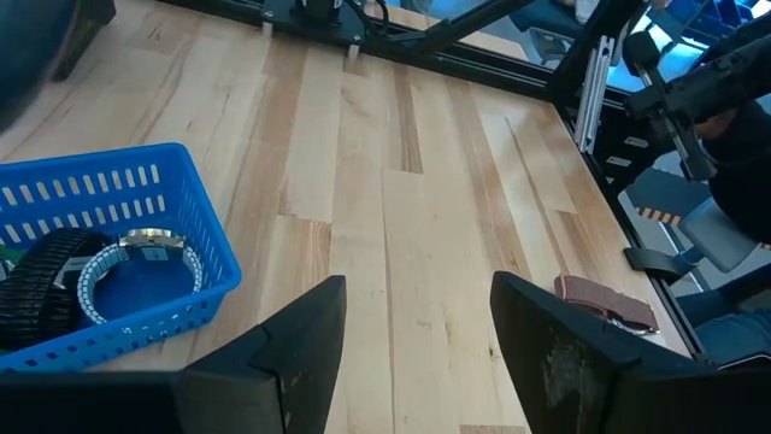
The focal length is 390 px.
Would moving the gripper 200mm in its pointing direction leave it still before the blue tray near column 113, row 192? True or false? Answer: false
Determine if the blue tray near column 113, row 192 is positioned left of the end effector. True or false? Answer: true
